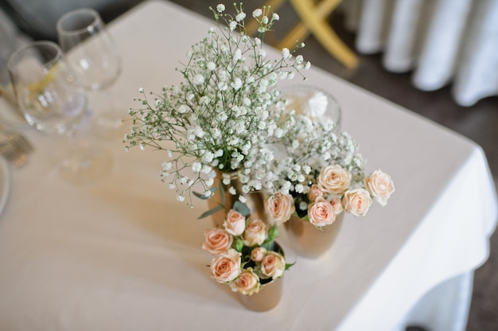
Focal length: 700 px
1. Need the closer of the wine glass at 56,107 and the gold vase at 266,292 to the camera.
gold vase
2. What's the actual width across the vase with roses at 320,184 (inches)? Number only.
6.1
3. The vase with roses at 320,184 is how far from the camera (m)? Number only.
0.797
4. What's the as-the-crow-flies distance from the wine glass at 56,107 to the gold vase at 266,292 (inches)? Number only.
16.4
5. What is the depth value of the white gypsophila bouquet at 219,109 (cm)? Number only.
77.7
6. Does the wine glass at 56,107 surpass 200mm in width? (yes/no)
No.
